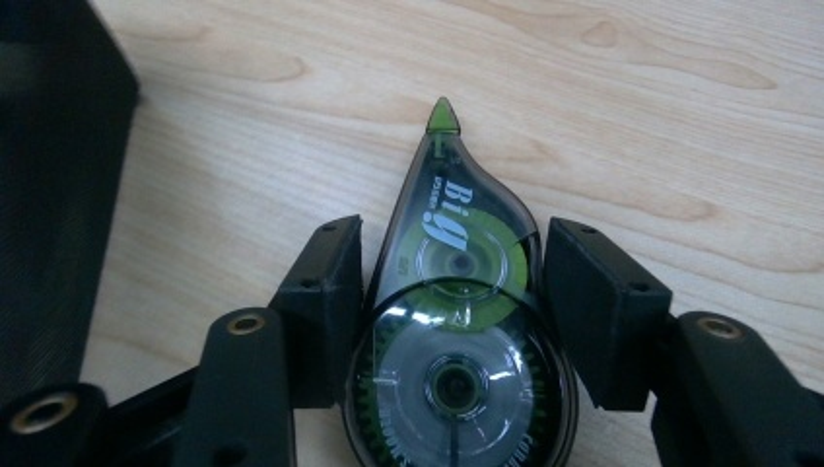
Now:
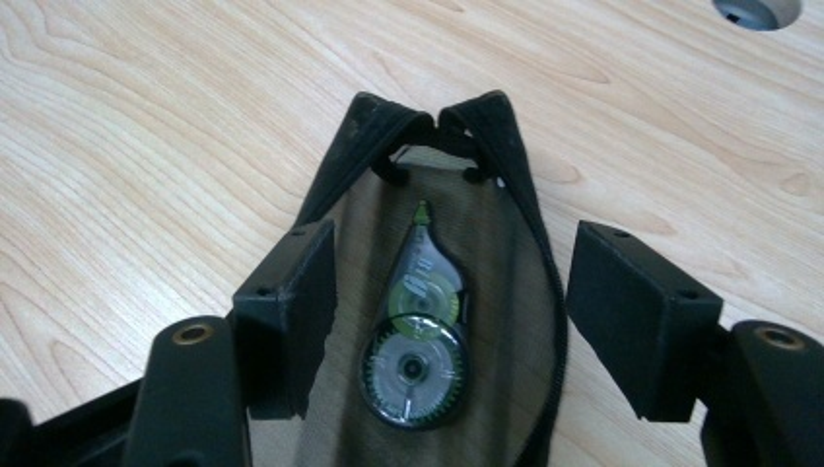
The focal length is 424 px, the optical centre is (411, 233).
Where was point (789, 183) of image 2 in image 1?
[592, 35]
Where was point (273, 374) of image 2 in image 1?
on the gripper
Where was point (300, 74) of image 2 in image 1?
out of view
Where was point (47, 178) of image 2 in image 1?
out of view
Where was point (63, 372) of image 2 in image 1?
out of view
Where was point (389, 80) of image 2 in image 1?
out of view
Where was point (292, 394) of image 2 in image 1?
on the gripper
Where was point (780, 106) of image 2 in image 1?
out of view
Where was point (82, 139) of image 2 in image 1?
out of view
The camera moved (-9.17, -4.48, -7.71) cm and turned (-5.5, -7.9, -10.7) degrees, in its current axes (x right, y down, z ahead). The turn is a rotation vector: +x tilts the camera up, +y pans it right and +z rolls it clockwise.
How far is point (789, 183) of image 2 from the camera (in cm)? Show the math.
Same point in image 1: (592, 35)
Lens distortion: small
Without the rotation = (592, 35) rotated by (5.5, 7.9, 10.7) degrees = (721, 13)
Shift in y = 13 - 183 = -170 px
Pixels from centre = 13 - 233 = -220 px
Depth = (focal length × move down - pixels from centre × move ahead) / shift = (424 × (-4.48) - (-220) × (-7.71)) / (-170) = (-1899.52 - 1696.2) / (-170) = -3595.72 / (-170) = 21.2 cm
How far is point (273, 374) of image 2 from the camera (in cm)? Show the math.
Same point in image 1: it moves with the camera, so can't triangulate
Estimated depth ≈ 7.3 cm
